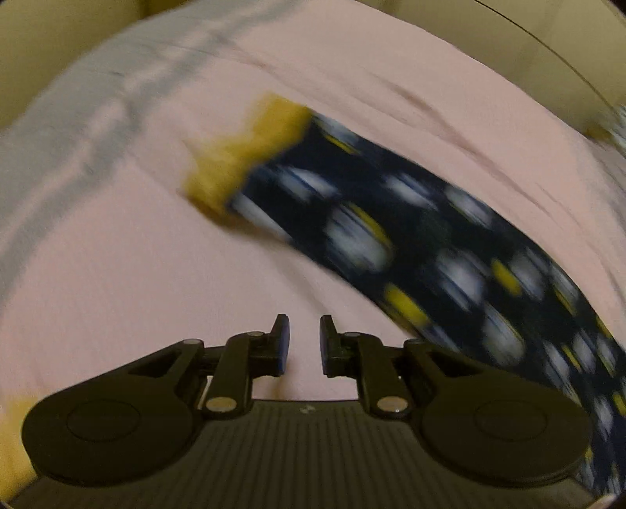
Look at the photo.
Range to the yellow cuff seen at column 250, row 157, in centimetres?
approx. 27 cm
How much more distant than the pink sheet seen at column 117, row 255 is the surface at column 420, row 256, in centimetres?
approx. 4 cm
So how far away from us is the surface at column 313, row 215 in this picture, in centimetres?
approx. 25 cm
